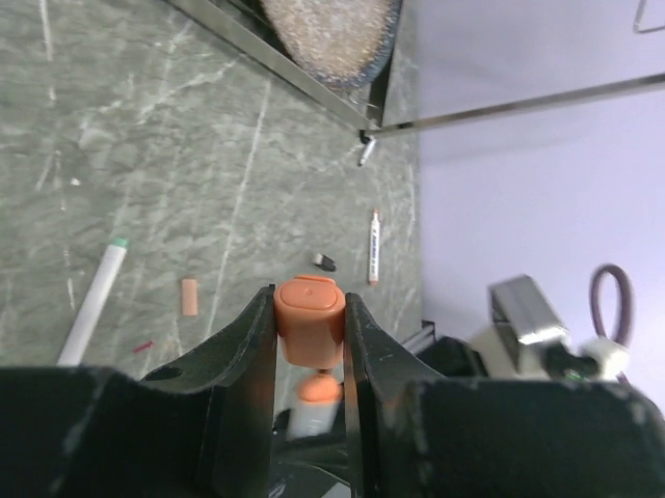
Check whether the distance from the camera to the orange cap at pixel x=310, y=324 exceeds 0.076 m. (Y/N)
Y.

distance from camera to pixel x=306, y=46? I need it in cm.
Around 41.4 cm.

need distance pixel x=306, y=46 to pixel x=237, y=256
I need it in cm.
Around 22.6 cm.

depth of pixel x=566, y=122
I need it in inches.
Around 25.6 in.

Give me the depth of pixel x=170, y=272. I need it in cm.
Around 33.1 cm.

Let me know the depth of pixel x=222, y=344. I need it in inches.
Around 3.6 in.

